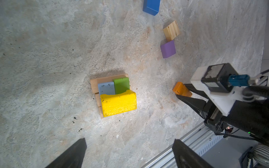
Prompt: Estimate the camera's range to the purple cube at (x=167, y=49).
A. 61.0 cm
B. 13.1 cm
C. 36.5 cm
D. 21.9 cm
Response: D. 21.9 cm

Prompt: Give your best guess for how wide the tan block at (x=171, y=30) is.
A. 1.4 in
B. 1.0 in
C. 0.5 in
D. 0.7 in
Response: A. 1.4 in

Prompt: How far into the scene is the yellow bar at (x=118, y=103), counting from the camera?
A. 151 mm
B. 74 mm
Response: A. 151 mm

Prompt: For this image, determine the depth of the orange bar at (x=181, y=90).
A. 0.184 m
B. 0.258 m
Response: B. 0.258 m

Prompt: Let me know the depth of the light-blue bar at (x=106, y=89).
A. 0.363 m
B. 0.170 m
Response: B. 0.170 m

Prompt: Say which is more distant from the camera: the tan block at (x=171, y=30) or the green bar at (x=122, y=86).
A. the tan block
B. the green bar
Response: A. the tan block

